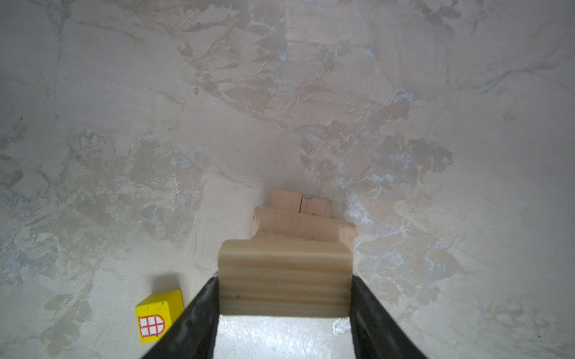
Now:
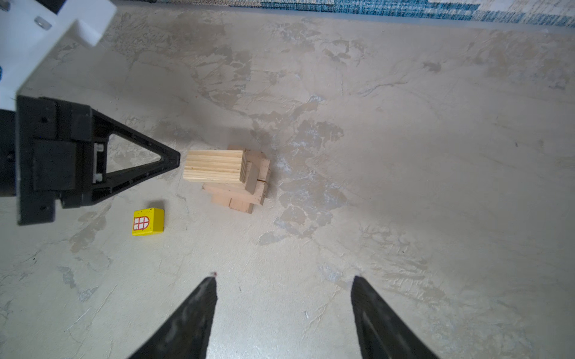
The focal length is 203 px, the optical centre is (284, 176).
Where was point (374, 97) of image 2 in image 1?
[501, 94]
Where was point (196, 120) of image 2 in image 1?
[204, 138]
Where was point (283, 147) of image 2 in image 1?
[357, 184]
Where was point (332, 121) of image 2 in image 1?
[433, 139]
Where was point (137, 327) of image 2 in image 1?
out of view
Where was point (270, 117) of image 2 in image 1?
[331, 131]
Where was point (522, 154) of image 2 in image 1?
out of view
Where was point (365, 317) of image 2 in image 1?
on the gripper
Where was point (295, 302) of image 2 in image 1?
out of view
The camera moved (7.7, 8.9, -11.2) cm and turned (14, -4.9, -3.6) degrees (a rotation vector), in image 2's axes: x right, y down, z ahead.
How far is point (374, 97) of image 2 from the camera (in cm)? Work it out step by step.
In image 1: (501, 94)
Lens distortion: small
Corrected for the turn = (501, 94) rotated by (-14, 4.9, 3.6) degrees = (530, 157)
Parallax in x = 530 − 374 = 156 px
Pixels from centre = 530 − 284 = 246 px
Depth = (focal length × move right − pixels from centre × move ahead) ÷ parallax = (203 × 7.7 − 246 × (-11.2)) ÷ 156 = (1563.1 − (-2755.2)) ÷ 156 = 4318.3 ÷ 156 = 27.7 cm
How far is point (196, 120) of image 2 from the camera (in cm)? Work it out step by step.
In image 1: (204, 138)
Lens distortion: small
Corrected for the turn = (204, 138) rotated by (-14, 4.9, 3.6) degrees = (226, 184)
Parallax in y = 184 − 120 = 64 px
Pixels from centre = 184 − 176 = 8 px
Depth = (focal length × move down − pixels from centre × move ahead) ÷ parallax = (203 × 8.9 − 8 × (-11.2)) ÷ 64 = (1806.7 − (-89.6)) ÷ 64 = 1896.3 ÷ 64 = 29.6 cm
